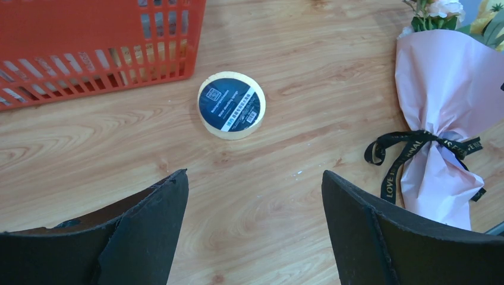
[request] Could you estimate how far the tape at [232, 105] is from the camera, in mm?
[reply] 393 millimetres
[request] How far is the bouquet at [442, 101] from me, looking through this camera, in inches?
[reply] 17.2 inches
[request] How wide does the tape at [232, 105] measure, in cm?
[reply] 10.4 centimetres
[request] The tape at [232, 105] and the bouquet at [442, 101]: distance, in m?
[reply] 0.361 metres
